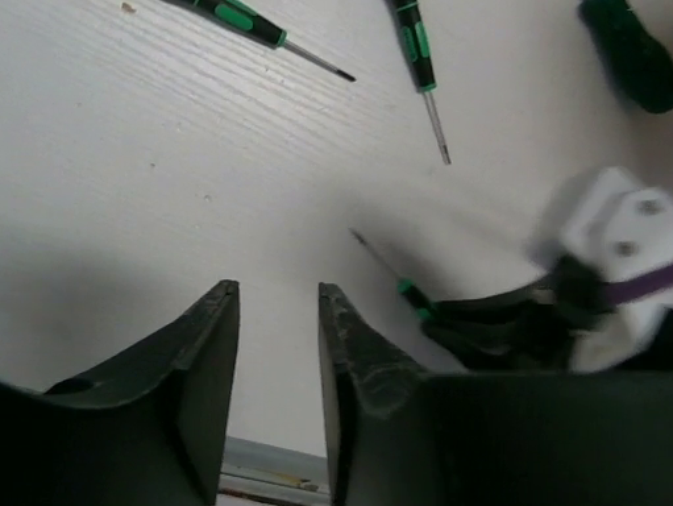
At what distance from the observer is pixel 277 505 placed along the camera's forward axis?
34.2cm

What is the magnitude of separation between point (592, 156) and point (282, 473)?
310 mm

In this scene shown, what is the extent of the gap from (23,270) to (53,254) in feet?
0.055

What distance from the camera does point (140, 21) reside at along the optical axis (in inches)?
9.89

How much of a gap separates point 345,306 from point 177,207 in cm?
18.3

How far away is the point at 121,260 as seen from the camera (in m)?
0.273

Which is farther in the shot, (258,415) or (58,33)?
(258,415)

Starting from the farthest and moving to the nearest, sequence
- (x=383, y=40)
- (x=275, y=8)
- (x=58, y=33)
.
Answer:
(x=383, y=40) → (x=275, y=8) → (x=58, y=33)

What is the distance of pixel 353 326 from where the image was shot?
4.27 inches

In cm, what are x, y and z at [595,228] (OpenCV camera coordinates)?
(9.0, -0.9, 18.5)

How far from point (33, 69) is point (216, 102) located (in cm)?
9.1

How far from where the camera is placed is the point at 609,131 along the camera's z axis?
38.5 centimetres

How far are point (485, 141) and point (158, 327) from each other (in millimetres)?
237

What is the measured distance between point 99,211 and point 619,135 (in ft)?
1.184

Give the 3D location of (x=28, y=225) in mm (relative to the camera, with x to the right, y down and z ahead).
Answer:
(-157, -14, 251)

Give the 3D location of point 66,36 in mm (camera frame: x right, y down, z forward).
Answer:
(-133, -107, 240)

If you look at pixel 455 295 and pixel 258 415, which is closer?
pixel 258 415

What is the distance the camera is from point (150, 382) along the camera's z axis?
76 mm

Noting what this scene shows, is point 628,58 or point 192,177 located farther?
point 628,58

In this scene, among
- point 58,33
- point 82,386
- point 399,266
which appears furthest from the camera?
point 399,266

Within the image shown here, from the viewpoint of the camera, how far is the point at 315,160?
30.3 cm

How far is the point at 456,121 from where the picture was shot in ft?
1.098

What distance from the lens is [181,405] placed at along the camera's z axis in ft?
0.253
